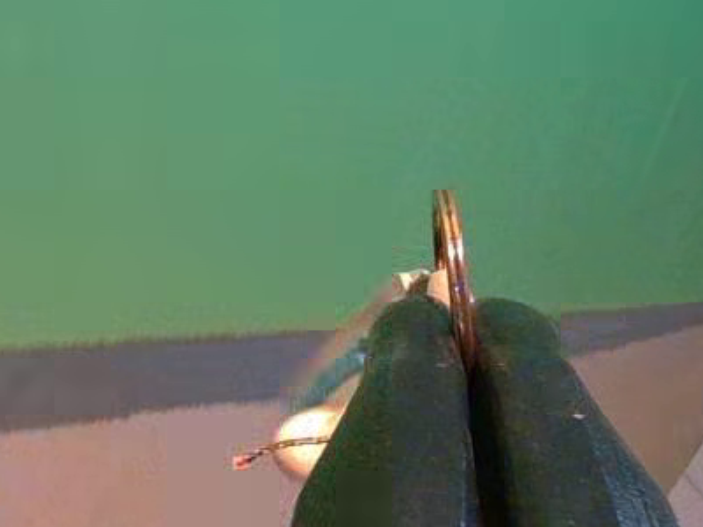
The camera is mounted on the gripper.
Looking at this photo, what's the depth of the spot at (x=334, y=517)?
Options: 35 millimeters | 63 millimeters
63 millimeters

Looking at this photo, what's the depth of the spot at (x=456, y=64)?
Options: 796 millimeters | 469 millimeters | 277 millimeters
277 millimeters

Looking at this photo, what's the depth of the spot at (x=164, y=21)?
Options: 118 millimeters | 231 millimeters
231 millimeters

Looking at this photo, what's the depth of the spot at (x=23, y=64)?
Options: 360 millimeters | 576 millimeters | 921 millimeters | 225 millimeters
225 millimeters

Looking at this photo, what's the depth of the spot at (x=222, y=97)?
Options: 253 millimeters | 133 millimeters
253 millimeters

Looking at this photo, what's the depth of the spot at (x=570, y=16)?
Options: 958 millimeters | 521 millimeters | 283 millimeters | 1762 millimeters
283 millimeters

